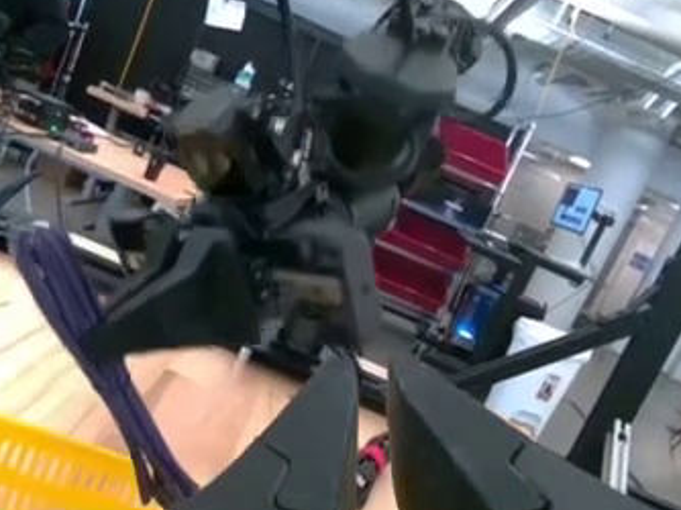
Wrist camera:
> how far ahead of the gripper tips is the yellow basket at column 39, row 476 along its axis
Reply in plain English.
Projected onto the approach axis, the distance from the fingertips to the yellow basket at column 39, row 476 comes to 0.208 metres.
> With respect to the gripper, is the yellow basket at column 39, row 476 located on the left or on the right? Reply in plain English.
To bring the tool in line with the yellow basket at column 39, row 476, nudge it left.
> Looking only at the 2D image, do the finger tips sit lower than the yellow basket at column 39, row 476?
No.
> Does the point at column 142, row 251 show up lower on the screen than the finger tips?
No.
